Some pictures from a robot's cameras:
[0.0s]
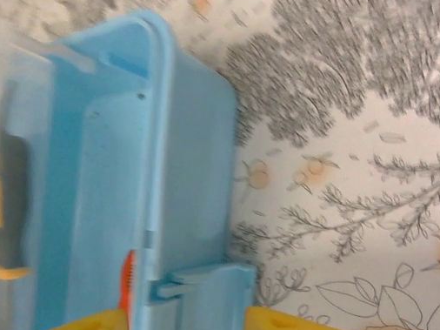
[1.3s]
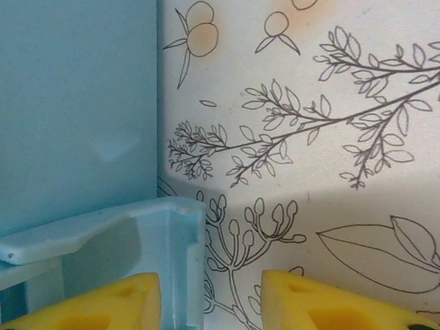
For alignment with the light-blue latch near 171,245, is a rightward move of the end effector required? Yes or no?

no

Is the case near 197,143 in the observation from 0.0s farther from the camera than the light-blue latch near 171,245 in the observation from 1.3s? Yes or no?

yes

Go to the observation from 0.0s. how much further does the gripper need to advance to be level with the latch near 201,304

1.8 inches

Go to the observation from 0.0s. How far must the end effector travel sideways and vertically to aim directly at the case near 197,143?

0.2 inches right / 1.1 inches up

